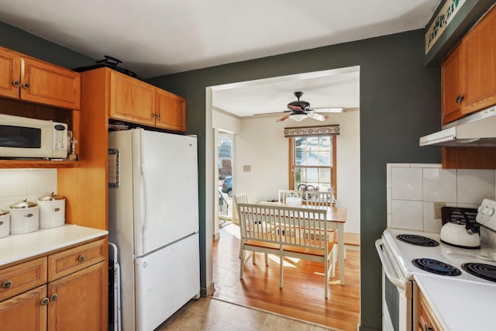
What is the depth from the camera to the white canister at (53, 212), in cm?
183.1
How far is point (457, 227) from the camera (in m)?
1.43
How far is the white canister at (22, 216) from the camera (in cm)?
168.2
